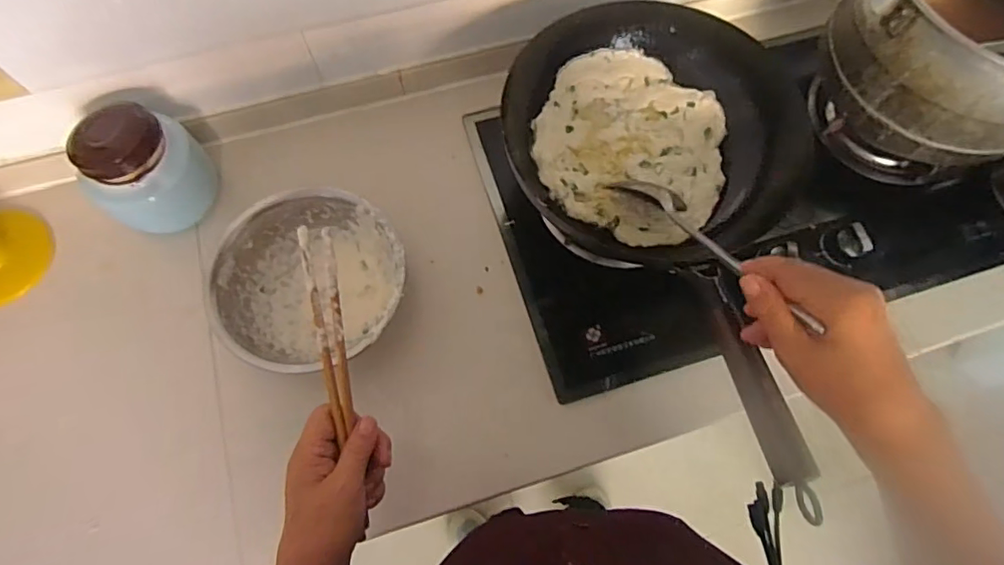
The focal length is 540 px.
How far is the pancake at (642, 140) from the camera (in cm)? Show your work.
Opposite edges: (627, 49), (629, 246)
Actual size ≈ 22.8 cm
Apparent size = √((629 - 627)² + (246 - 49)²) = 197 px
Distance from the camera = focal length · actual size / apparent size = 540 · 22.8 / 197 = 62.5 cm
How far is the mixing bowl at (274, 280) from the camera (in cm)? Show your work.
Opposite edges: (206, 282), (405, 282)
Actual size ≈ 22.9 cm
Apparent size = 405 - 206 = 199 px
Distance from the camera = focal length · actual size / apparent size = 540 · 22.9 / 199 = 62.1 cm
